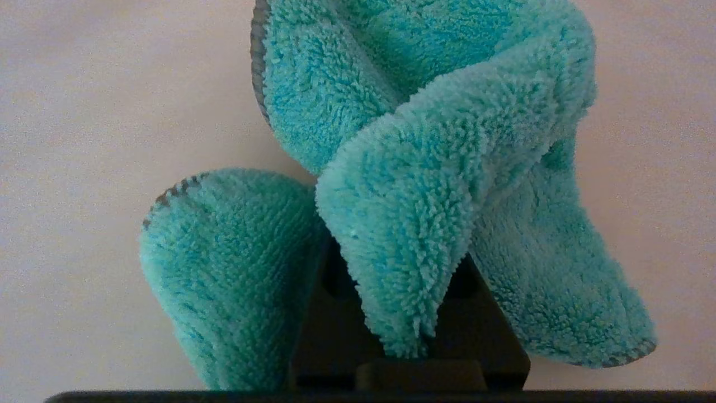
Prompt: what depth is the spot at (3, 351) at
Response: 4.6 inches

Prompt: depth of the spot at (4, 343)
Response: 4.6 inches

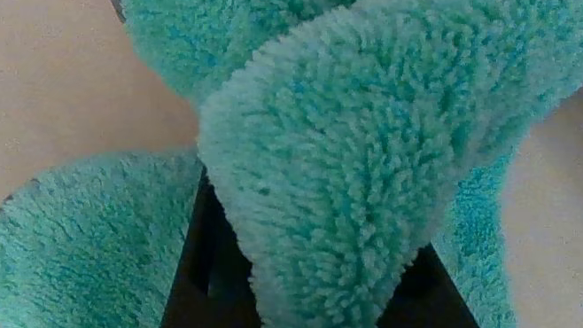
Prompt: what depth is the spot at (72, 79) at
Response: 7.3 inches

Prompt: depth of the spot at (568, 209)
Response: 9.1 inches

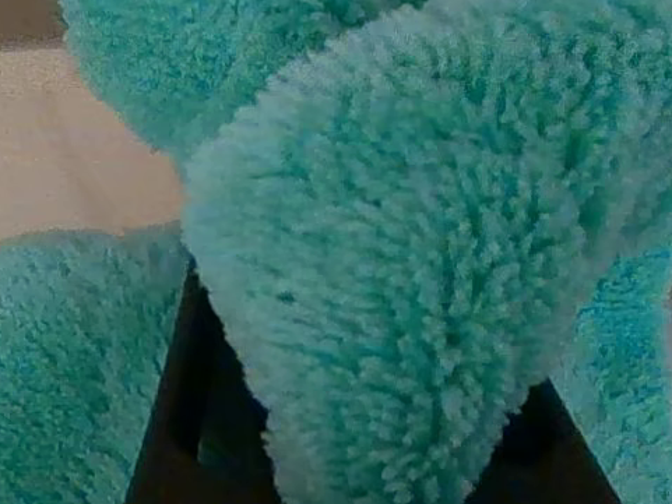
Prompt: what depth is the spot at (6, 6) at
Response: 11.0 inches

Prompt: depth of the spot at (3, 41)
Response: 10.7 inches

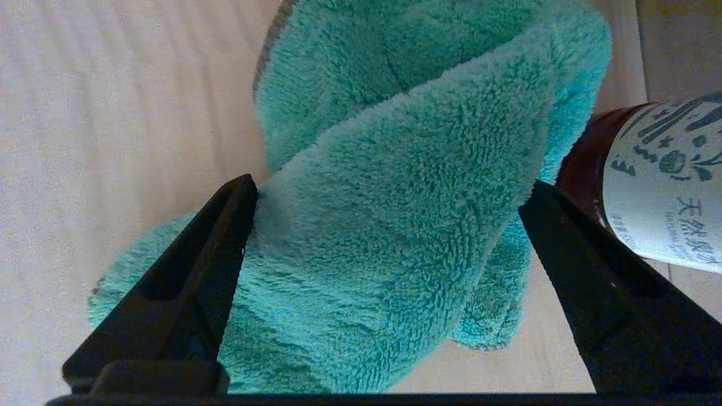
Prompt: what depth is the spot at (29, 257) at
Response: 5.4 inches

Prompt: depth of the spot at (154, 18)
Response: 5.6 inches

